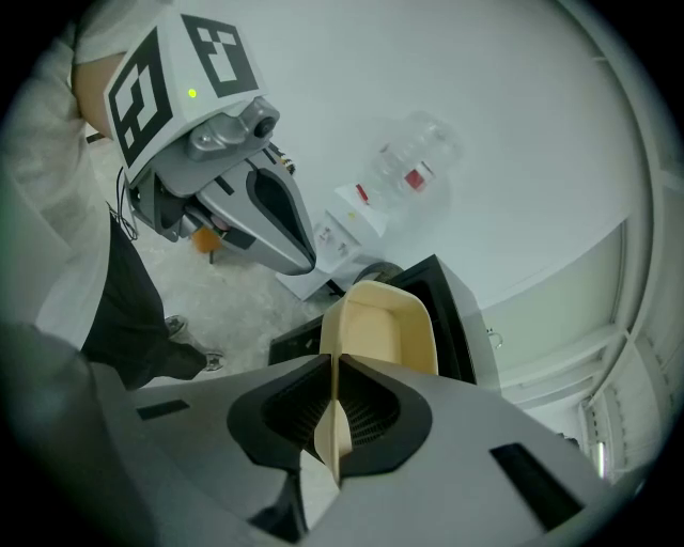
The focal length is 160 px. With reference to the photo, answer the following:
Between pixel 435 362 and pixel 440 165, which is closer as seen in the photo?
pixel 435 362

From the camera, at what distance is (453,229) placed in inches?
31.91

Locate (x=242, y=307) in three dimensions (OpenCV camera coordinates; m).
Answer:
(-0.649, 0.220, 0.951)

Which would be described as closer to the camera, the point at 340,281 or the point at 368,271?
the point at 368,271

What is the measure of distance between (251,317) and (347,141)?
1230mm

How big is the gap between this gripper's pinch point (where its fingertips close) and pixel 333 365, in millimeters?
14

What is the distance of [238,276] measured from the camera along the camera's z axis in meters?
1.027

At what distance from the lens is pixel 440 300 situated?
0.790 ft

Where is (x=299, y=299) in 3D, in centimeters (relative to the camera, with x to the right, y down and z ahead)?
(-32.8, 20.8, 125.4)

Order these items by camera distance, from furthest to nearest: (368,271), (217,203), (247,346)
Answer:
(368,271), (247,346), (217,203)

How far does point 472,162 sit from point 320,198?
928 mm

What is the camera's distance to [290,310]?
1.160 m

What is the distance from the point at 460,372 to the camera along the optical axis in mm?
179

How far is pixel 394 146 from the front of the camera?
0.530 metres

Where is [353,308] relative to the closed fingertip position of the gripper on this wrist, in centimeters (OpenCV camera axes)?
(1.9, -1.8, 5.2)

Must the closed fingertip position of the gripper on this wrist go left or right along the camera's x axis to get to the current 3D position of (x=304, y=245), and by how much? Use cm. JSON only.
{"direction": "left", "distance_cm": 2.7}

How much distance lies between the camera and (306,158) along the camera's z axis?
2.963ft

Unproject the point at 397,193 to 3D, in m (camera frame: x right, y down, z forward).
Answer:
(0.239, -0.340, 0.625)

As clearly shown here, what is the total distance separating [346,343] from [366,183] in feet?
2.386

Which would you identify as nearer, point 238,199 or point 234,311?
point 238,199

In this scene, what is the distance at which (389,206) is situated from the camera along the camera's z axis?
0.686 meters

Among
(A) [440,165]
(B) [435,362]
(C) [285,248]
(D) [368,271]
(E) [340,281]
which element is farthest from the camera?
(E) [340,281]

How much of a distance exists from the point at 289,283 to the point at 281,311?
0.701ft

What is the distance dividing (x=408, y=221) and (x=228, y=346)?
1308mm

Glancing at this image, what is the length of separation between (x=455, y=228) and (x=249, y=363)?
1456mm

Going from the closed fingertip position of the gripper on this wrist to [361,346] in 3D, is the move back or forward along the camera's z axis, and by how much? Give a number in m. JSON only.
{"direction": "forward", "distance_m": 0.047}

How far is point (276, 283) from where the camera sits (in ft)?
3.894
